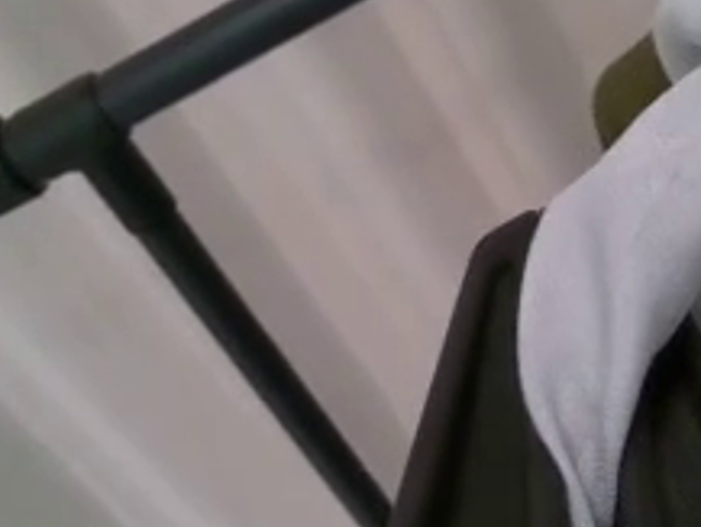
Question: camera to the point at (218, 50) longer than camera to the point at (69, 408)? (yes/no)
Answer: No.

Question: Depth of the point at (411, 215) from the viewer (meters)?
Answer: 1.18

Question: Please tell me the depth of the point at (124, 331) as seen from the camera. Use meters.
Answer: 1.26

